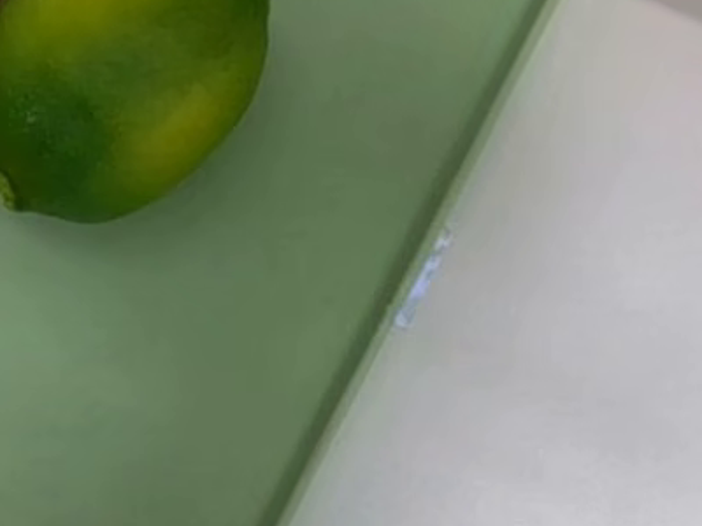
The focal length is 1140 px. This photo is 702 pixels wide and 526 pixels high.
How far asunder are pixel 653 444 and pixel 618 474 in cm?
1.2

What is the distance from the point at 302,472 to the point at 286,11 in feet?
0.434

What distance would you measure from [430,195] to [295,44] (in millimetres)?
59

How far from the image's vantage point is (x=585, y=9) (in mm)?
335

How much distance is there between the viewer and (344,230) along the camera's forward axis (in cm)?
32.3

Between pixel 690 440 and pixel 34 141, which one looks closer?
pixel 34 141

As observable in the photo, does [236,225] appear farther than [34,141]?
Yes

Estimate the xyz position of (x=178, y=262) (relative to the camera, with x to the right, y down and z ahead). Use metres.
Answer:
(-0.050, 0.000, 0.321)

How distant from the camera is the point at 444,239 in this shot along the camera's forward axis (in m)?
0.324

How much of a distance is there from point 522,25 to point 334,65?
2.14 inches

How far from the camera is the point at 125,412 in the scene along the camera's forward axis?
1.030 feet

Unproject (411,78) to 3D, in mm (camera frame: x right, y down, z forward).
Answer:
(16, -52, 330)

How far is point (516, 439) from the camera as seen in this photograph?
1.033 feet

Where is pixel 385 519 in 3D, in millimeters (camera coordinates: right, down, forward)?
(9, 70, 311)

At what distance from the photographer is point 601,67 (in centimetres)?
33.2

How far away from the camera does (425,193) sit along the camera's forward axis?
0.325 m

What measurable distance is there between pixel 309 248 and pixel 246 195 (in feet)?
0.077

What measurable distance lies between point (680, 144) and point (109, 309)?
0.166m

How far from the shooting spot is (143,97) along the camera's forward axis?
10.66 inches

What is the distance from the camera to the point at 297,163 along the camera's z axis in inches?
12.81
